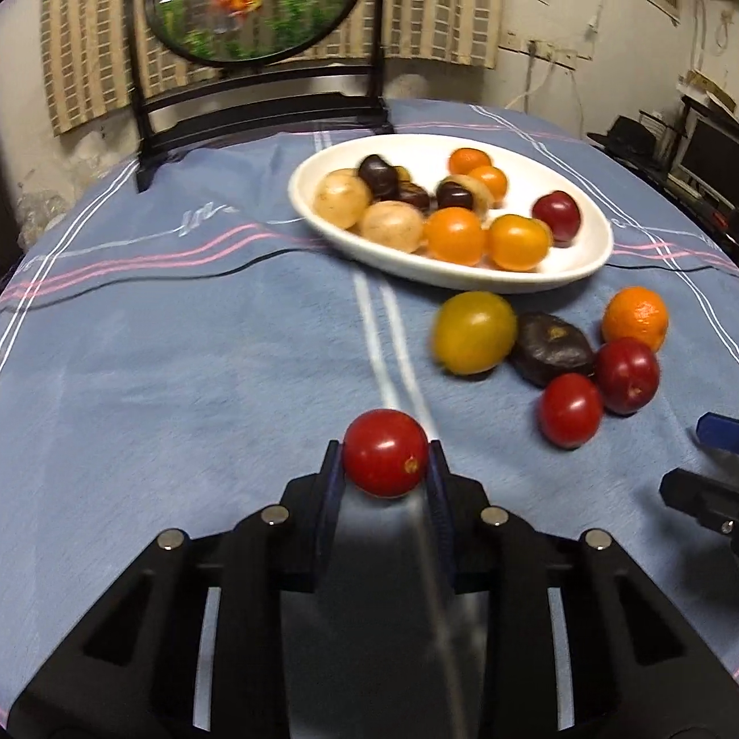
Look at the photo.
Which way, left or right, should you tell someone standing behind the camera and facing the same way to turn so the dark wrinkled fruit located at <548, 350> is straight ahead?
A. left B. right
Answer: B
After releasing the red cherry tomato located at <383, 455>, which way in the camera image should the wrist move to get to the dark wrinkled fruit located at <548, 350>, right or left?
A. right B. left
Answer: A
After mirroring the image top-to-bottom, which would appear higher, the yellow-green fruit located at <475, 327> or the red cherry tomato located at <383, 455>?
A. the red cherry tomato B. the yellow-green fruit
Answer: A
